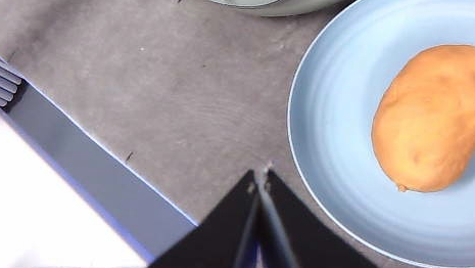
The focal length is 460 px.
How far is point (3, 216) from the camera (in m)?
0.431
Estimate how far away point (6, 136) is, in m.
0.474
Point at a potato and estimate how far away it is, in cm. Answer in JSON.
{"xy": [434, 116], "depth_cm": 25.6}
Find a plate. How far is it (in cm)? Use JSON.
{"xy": [355, 63], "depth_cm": 34.9}
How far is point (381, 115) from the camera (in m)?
0.277
